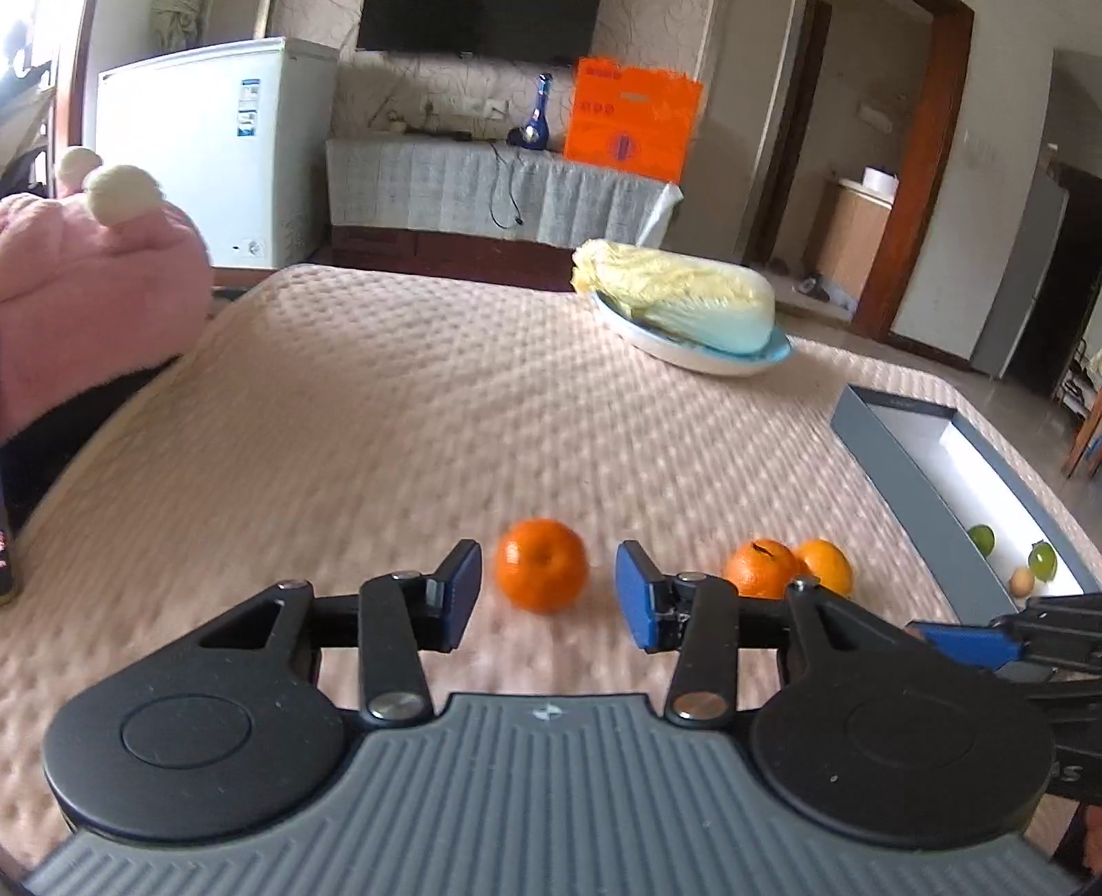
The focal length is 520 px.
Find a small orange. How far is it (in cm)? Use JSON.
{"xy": [541, 567], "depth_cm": 20.1}
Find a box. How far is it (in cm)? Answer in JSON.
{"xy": [931, 455], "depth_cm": 39.7}
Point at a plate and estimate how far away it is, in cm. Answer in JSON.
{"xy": [690, 355], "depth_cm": 41.1}
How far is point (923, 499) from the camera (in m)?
0.29
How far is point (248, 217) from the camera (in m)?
1.36
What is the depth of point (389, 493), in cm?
25.8
